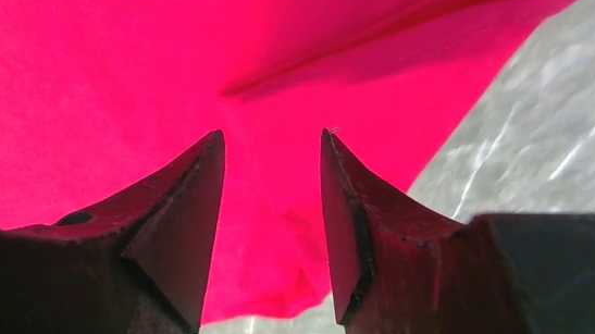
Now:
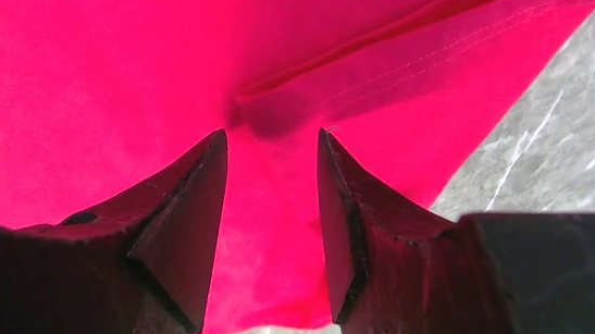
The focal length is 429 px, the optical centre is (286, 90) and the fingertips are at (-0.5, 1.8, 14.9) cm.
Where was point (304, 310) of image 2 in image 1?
[284, 300]
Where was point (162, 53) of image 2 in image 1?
[157, 59]
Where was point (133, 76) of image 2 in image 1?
[131, 78]
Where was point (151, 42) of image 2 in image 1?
[147, 49]
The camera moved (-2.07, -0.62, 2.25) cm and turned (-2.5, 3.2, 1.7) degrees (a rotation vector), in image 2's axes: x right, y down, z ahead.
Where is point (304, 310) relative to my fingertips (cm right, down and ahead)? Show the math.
Match in image 1: (284, 300)
Lens distortion: small
Corrected for the turn = (284, 300) rotated by (2.5, -3.2, -1.7) degrees = (266, 278)
Disparity in x = 266 − 304 = -38 px
Pixels from centre = 266 − 286 = -20 px
Depth = (focal length × move right − pixels from centre × move ahead) ÷ disparity = (429 × (-2.07) − (-20) × 2.25) ÷ (-38) = (-888.03 − (-45)) ÷ (-38) = -843.03 ÷ (-38) = 22.2 cm
Right of the camera = (x − centre x) × depth ÷ focal length = (304 − 286) × 22.2 ÷ 429 = 0.9 cm
Down from the camera = (y − centre y) × depth ÷ focal length = (310 − 90) × 22.2 ÷ 429 = 11.4 cm
Offset = (right, down, depth) − fingertips = (0.9, 11.4, 22.2) − (-0.5, 1.8, 14.9) = (1.4, 9.6, 7.3) cm
Between the fingers? no
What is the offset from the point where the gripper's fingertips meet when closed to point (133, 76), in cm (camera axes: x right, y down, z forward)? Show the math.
Match in image 1: (131, 78)
Lens distortion: small
Corrected for the turn = (131, 78) rotated by (2.5, -3.2, -1.7) degrees = (102, 64)
Disparity in x = 102 − 133 = -31 px
Pixels from centre = 102 − 286 = -184 px
Depth = (focal length × move right − pixels from centre × move ahead) ÷ disparity = (429 × (-2.07) − (-184) × 2.25) ÷ (-31) = (-888.03 − (-414)) ÷ (-31) = -474.03 ÷ (-31) = 15.3 cm
Right of the camera = (x − centre x) × depth ÷ focal length = (133 − 286) × 15.3 ÷ 429 = -5.5 cm
Down from the camera = (y − centre y) × depth ÷ focal length = (76 − 90) × 15.3 ÷ 429 = -0.5 cm
Offset = (right, down, depth) − fingertips = (-5.5, -0.5, 15.3) − (-0.5, 1.8, 14.9) = (-5.0, -2.3, 0.4) cm
Between the fingers? no
